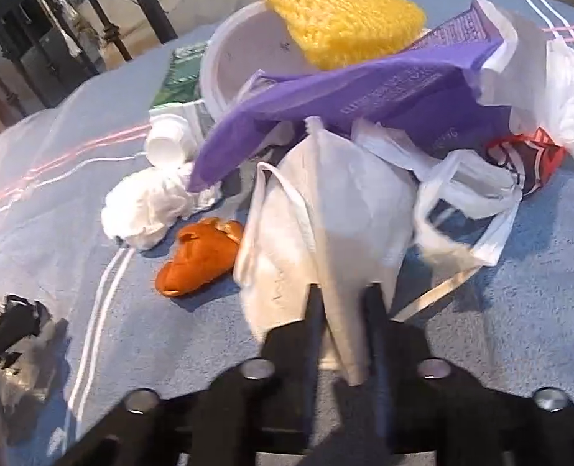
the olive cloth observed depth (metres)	No olive cloth in this image.
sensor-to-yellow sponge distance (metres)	0.15
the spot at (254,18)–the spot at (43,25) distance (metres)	1.85
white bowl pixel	(245,62)
